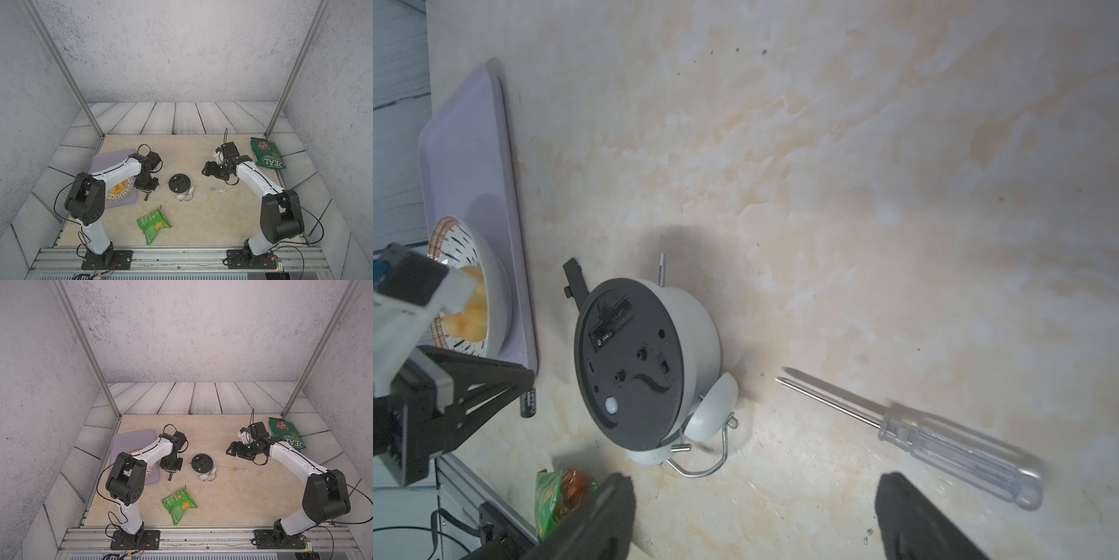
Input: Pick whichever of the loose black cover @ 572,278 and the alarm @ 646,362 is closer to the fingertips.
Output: The alarm.
